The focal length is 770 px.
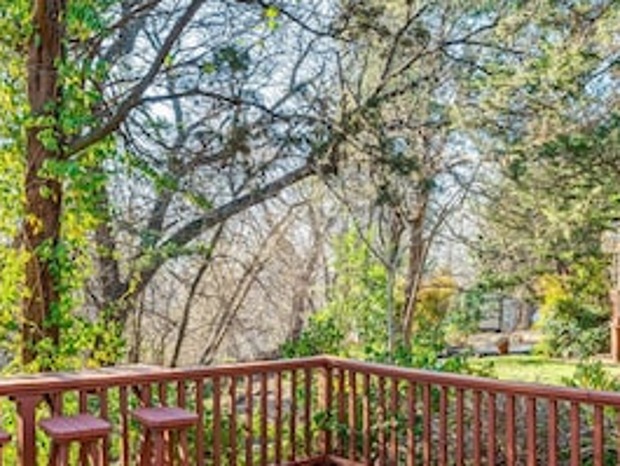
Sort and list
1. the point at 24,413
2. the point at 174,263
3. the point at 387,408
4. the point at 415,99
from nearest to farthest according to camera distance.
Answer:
the point at 24,413
the point at 387,408
the point at 415,99
the point at 174,263

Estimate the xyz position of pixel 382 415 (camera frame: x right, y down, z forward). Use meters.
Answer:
(0.52, 1.31, 5.40)

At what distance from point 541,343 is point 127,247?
959 cm

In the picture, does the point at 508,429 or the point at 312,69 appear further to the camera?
the point at 312,69

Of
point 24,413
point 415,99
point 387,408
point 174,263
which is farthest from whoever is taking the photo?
point 174,263

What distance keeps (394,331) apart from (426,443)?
3.24m

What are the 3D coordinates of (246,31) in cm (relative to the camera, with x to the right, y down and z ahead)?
(-69, -224, 889)

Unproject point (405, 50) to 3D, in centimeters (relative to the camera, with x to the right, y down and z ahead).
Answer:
(106, -197, 849)

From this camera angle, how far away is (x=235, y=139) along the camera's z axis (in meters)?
8.01

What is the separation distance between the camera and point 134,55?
9.09 m

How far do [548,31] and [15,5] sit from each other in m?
4.93

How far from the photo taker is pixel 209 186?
9402mm

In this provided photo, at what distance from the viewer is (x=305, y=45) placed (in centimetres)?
959

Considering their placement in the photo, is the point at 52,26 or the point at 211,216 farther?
the point at 211,216

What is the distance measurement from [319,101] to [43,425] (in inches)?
196

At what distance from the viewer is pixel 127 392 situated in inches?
188

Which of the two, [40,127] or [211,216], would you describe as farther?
[211,216]

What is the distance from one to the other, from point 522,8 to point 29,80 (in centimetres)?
467

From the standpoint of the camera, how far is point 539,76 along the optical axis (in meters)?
7.60

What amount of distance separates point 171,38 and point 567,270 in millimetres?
11204

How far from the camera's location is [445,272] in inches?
599

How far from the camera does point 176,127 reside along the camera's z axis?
8189 millimetres

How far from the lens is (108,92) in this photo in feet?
26.6
